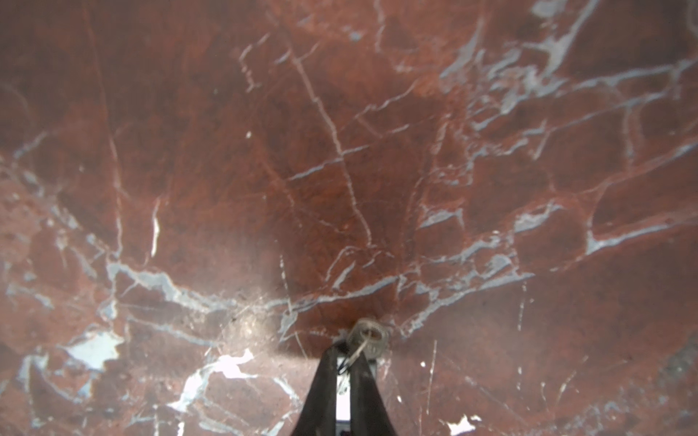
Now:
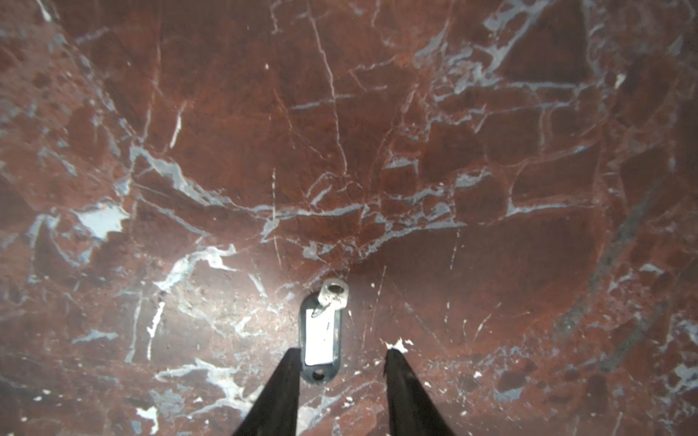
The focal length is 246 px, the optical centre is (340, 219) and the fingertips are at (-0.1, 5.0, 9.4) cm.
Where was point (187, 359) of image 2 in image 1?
out of view
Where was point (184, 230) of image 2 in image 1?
[188, 344]
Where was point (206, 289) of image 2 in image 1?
[227, 402]
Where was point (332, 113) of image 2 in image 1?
[342, 174]
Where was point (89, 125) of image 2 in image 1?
[54, 250]
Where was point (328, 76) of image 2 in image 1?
[329, 129]
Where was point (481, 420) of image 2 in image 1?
out of view
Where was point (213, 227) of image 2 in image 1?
[221, 334]
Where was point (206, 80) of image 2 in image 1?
[178, 168]
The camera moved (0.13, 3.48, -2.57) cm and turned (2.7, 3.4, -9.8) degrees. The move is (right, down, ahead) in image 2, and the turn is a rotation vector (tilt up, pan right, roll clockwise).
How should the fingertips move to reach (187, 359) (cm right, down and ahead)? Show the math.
Match in image 1: out of view, so can't triangulate
Depth ≈ 12.9 cm
Right of the camera ≈ -8.0 cm
Down from the camera ≈ 6.9 cm
Offset = (right, down, depth) - fingertips = (-8.0, 6.9, 12.9) - (-0.1, 5.0, 9.4) = (-7.9, 1.9, 3.5) cm
If I closed now, would that point be between the fingertips? no
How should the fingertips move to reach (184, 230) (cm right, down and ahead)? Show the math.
Match in image 1: (188, 344)
Lens distortion: small
Corrected for the turn = (188, 344) rotated by (-2.7, -3.4, 9.8) degrees = (141, 333)
Disparity in y = 333 - 230 = 103 px
Pixels from centre = 333 - 219 = 114 px
Depth = (focal length * move down - pixels from centre * move ahead) / disparity = (246 * 3.48 - 114 * (-2.57)) / 103 = (856.08 - (-292.98)) / 103 = 1149.06 / 103 = 11.2 cm
Right of the camera = (x - centre x) * depth / focal length = (184 - 340) * 11.2 / 246 = -7.1 cm
Down from the camera = (y - centre y) * depth / focal length = (230 - 219) * 11.2 / 246 = 0.5 cm
Offset = (right, down, depth) - fingertips = (-7.1, 0.5, 11.2) - (-0.1, 5.0, 9.4) = (-7.0, -4.5, 1.8) cm
If I closed now, would that point be between the fingertips? no
